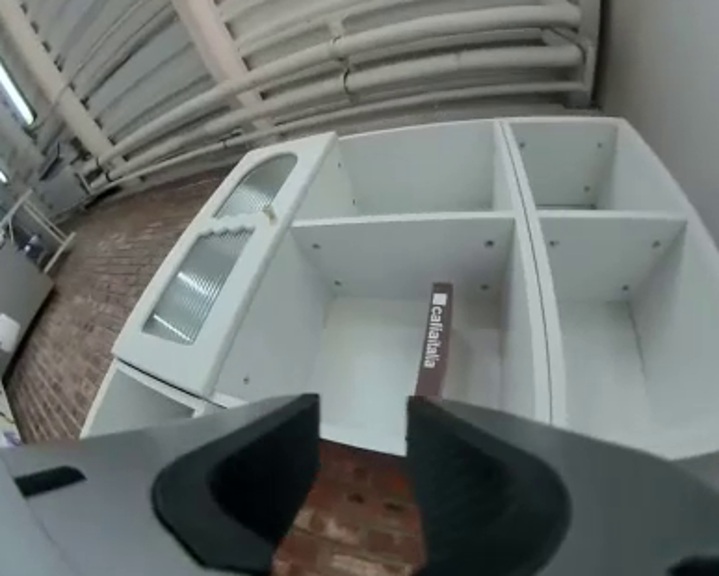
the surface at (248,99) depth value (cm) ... 135.5
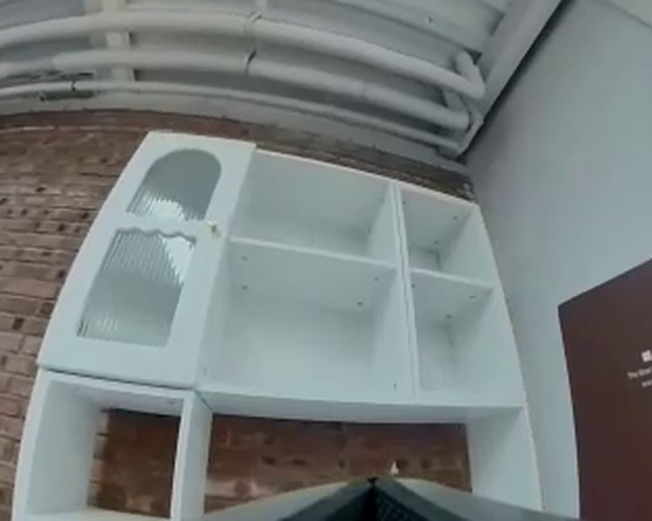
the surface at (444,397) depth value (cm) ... 55.4
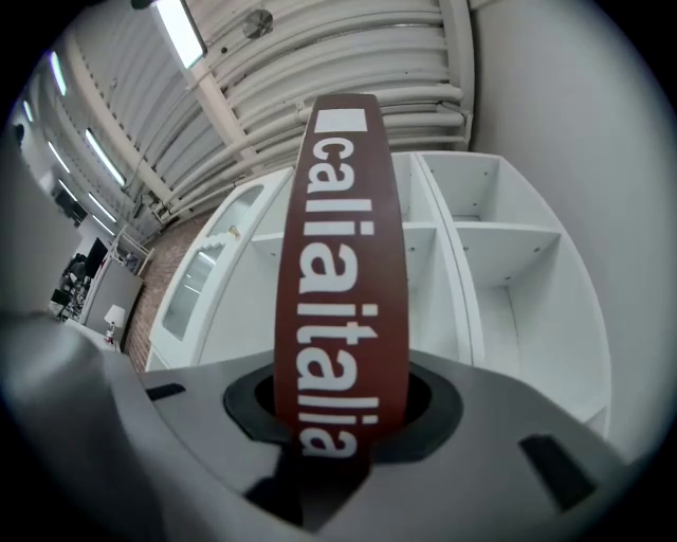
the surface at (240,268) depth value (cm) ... 31.4
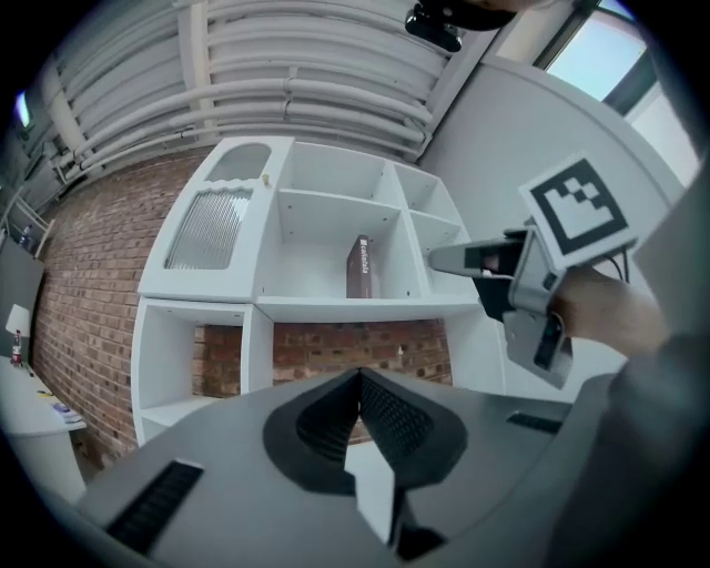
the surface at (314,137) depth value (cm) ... 102.5
